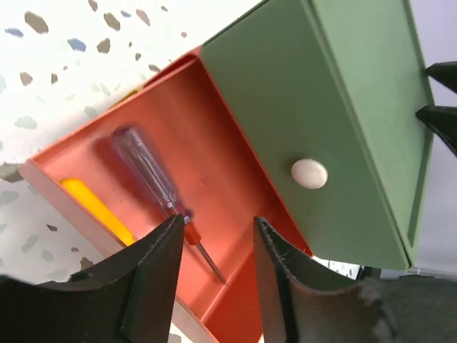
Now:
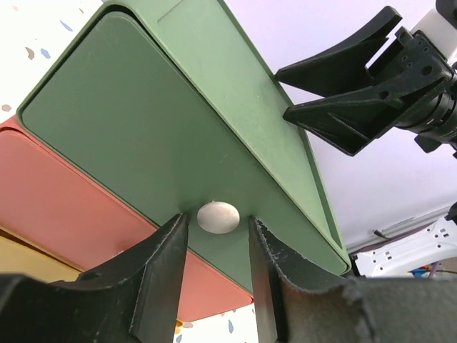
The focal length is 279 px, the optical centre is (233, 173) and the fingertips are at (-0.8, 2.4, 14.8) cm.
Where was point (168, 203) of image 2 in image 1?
[274, 146]
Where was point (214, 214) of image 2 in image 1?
[306, 169]
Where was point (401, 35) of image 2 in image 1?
out of view
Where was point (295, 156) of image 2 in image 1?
[407, 150]
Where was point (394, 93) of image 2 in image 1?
out of view
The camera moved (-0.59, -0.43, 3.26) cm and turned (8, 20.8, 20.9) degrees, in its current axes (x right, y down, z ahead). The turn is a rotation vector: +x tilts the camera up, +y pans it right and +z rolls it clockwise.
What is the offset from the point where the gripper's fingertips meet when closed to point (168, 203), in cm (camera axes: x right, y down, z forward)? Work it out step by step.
Match in image 1: (274, 146)
Lens distortion: small
Corrected for the turn = (274, 146) rotated by (-8, -20.8, -20.9) degrees = (168, 190)
Parallax in y = 190 - 203 = -13 px
Pixels from centre = 190 - 173 = 17 px
Depth = (focal length * move down - pixels from centre * move ahead) / parallax = (279 * (-0.43) - 17 * 3.26) / (-13) = (-119.97 - 55.42) / (-13) = -175.39 / (-13) = 13.5 cm
Right of the camera = (x - centre x) * depth / focal length = (168 - 233) * 13.5 / 279 = -3.1 cm
Down from the camera = (y - centre y) * depth / focal length = (203 - 173) * 13.5 / 279 = 1.5 cm
Offset = (right, down, depth) - fingertips = (-3.1, 1.5, 13.5) - (-0.8, 2.4, 14.8) = (-2.3, -0.9, -1.3) cm
Between the fingers? maybe
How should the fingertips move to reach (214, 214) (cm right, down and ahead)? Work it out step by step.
Match in image 1: (306, 169)
Lens distortion: small, but the parallax is too slight for a reliable depth
Depth: about 13.7 cm
Right of the camera = (x - centre x) * depth / focal length = (214 - 233) * 13.7 / 279 = -0.9 cm
Down from the camera = (y - centre y) * depth / focal length = (214 - 173) * 13.7 / 279 = 2.0 cm
Offset = (right, down, depth) - fingertips = (-0.9, 2.0, 13.7) - (-0.8, 2.4, 14.8) = (-0.1, -0.4, -1.1) cm
Between the fingers? maybe
